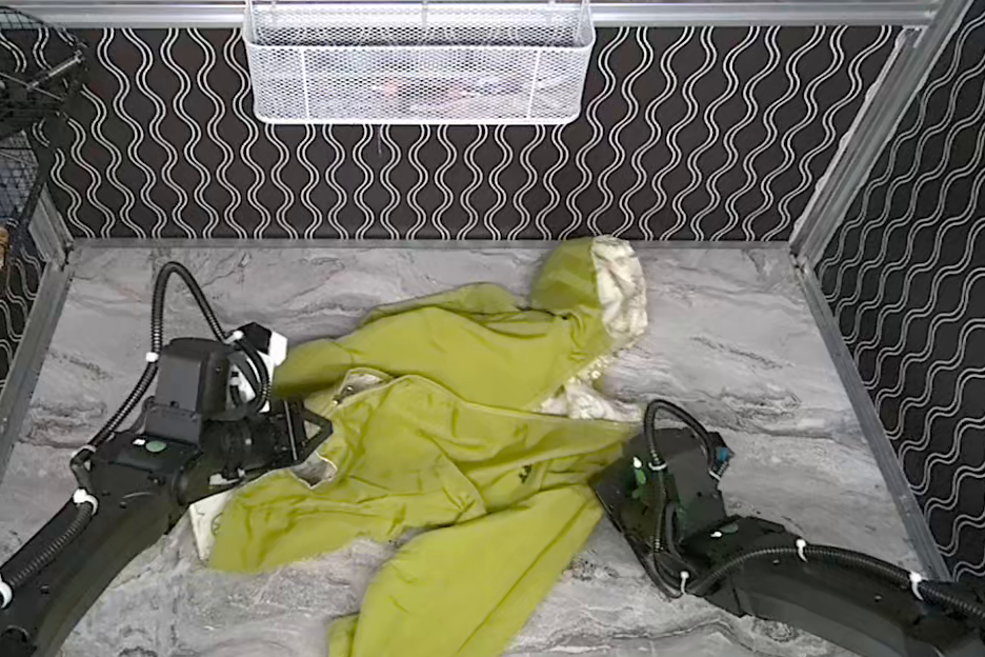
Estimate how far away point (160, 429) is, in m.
0.673
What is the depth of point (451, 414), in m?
0.991
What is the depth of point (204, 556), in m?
0.903
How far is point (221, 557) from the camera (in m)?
0.902
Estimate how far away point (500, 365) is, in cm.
100.5
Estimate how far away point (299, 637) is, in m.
0.854
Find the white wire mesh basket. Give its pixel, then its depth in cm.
(513, 64), 95.9 cm
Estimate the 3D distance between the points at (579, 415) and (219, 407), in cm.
47.1
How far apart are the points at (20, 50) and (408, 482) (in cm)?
73.9
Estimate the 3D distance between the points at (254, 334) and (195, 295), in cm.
7.3
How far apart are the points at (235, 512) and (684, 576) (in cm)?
49.9
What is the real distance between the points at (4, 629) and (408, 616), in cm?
48.3
